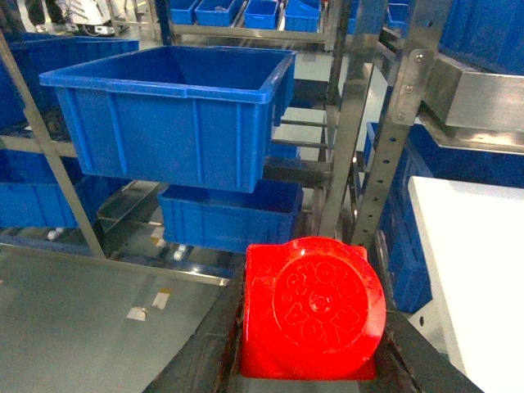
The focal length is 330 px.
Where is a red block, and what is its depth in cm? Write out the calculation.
Pixel: (315, 307)
Endpoints: (245, 305), (384, 313)
Apparent size = √((384 - 245)² + (313 - 305)²) = 139 px
Real size ≈ 3.0 cm
Distance from the camera = focal length · real size / apparent size = 330 · 3.0 / 139 = 7.1 cm
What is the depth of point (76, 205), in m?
0.865
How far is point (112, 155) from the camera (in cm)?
55.0
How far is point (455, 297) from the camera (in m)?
0.371
